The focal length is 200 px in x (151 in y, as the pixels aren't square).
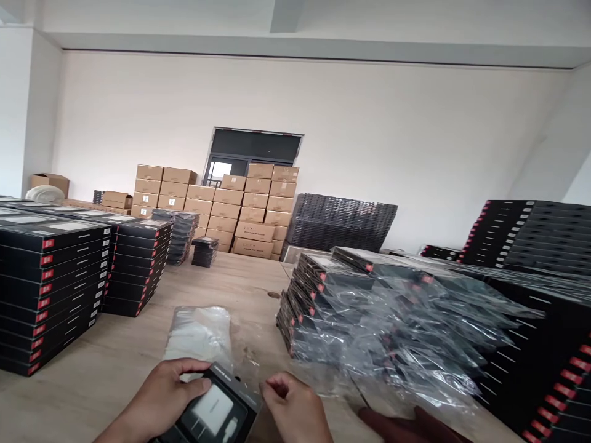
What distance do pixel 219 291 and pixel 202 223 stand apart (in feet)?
5.733

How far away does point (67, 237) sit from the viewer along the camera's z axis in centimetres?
21.7

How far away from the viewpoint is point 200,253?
0.875 meters

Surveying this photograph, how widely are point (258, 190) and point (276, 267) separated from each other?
1397 mm

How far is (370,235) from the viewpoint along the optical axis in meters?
2.805

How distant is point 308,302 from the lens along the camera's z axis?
0.490 m

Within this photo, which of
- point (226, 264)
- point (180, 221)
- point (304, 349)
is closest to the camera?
point (304, 349)

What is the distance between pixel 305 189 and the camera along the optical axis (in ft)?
8.803

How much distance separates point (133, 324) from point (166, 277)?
1.055ft

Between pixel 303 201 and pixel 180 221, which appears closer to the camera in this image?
pixel 180 221

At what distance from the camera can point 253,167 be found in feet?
7.032

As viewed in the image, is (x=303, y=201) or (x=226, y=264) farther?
(x=303, y=201)

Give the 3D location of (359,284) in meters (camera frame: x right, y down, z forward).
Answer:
(0.116, 0.169, 0.483)

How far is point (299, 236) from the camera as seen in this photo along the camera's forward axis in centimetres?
260.4

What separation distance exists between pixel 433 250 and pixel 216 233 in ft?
6.146

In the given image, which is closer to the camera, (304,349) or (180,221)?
(304,349)

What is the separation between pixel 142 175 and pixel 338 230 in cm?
266.3

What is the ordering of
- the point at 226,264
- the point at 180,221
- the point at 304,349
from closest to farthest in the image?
1. the point at 304,349
2. the point at 180,221
3. the point at 226,264

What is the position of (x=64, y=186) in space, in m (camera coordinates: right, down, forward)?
(-3.463, -0.742, 1.976)

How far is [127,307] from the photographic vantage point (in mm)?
413

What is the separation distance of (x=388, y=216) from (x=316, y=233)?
3.039ft

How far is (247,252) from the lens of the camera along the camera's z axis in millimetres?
2126

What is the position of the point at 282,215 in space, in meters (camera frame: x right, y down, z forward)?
(-0.146, -0.085, 2.457)
